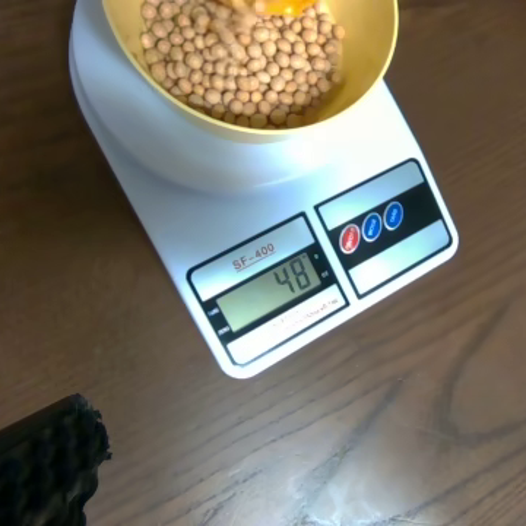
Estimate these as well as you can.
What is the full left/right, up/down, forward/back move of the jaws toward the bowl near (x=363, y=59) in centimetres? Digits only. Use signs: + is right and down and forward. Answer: (1.6, -6.1, 16.8)
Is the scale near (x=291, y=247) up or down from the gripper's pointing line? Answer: down
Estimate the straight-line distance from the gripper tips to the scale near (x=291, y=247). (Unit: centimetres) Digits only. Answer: 15.5
